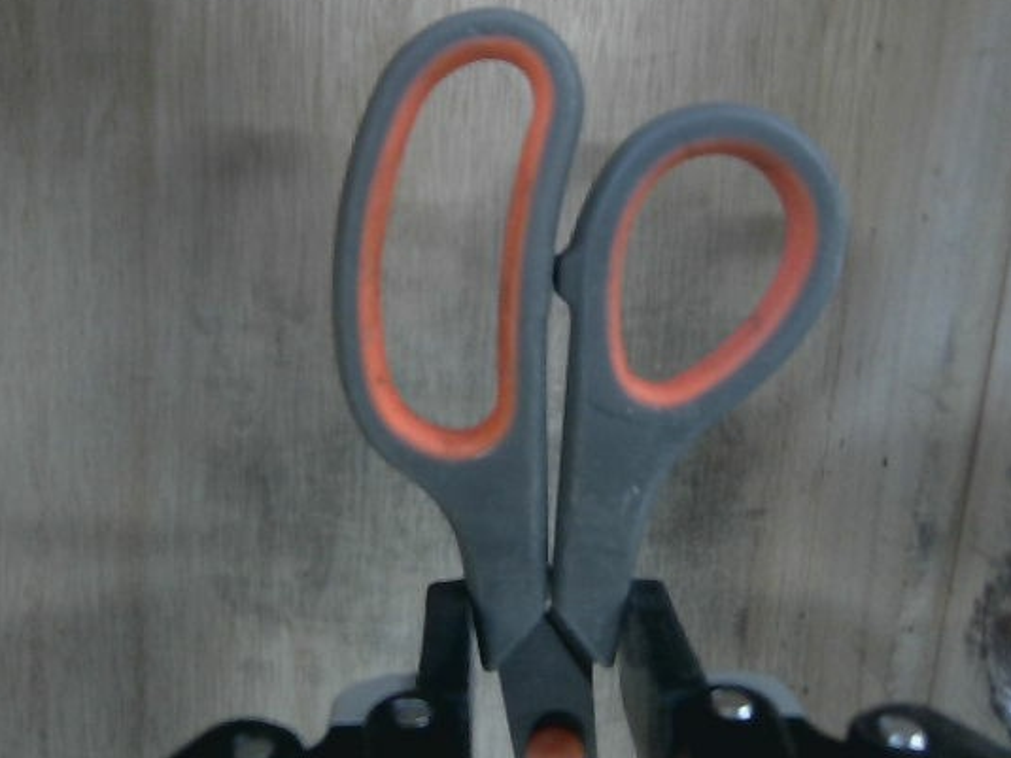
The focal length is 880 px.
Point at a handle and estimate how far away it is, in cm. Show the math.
Location: (482, 471)
Edge pixels: (335, 326), (544, 341)
Size in pixels = sqrt((544 - 335)^2 + (341 - 326)^2) = 210 px
Actual size: about 3.4 cm
Depth = focal length * actual size / size in pixels = 880 * 3.4 / 210 = 14.2 cm
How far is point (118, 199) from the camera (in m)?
0.179
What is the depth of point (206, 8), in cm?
17.3
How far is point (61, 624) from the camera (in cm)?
19.8
